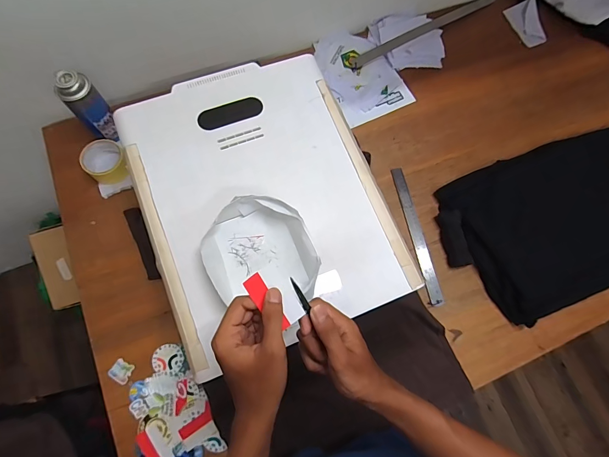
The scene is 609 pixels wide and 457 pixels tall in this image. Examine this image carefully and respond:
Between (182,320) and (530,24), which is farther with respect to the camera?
(530,24)

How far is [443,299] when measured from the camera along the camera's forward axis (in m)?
0.729

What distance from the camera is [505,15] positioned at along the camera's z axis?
3.248 ft

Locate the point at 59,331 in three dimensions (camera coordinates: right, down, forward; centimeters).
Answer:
(-101.4, 42.4, 140.3)

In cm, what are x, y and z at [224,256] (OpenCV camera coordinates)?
(-13.2, 4.6, 55.8)

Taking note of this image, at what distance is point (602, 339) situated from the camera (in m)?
1.515

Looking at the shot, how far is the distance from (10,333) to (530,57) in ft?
6.936

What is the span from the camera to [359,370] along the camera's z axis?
36.5 centimetres

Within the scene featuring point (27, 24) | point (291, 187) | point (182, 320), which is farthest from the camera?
point (27, 24)

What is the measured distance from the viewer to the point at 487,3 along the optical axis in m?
1.025

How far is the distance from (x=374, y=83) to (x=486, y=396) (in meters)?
1.345

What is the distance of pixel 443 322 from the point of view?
71.9 cm

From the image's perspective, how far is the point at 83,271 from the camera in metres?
0.694

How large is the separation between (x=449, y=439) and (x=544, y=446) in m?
1.456

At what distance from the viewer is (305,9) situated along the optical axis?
37.44 inches

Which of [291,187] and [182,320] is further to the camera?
[291,187]

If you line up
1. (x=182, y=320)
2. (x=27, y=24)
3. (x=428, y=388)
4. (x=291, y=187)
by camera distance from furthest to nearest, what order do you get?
1. (x=27, y=24)
2. (x=428, y=388)
3. (x=291, y=187)
4. (x=182, y=320)

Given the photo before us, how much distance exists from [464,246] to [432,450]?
1.560ft

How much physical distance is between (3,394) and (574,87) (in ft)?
7.261

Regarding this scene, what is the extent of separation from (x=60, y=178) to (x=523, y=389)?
5.948 feet

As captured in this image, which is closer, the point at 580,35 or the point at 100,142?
the point at 100,142

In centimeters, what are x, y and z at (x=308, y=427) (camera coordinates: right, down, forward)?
(0.7, 39.0, 66.8)

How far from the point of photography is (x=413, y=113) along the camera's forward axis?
2.818 ft
